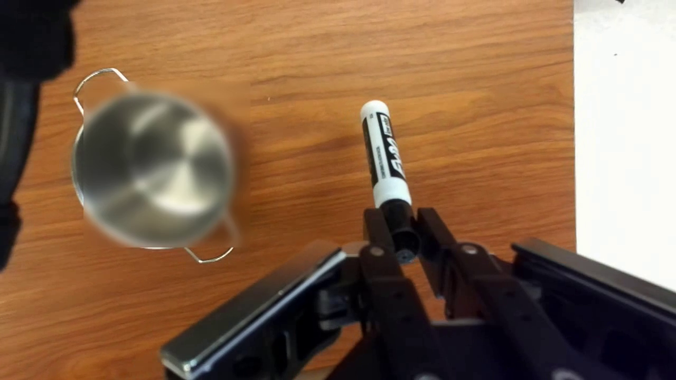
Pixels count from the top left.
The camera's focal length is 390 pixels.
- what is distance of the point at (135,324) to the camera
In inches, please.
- 13.0 in, roughly.
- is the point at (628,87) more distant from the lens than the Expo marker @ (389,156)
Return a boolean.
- True
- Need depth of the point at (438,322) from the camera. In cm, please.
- Looks like 9.3 cm.
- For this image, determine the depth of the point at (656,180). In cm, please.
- 113.1 cm, roughly.
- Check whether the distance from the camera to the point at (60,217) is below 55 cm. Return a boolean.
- True
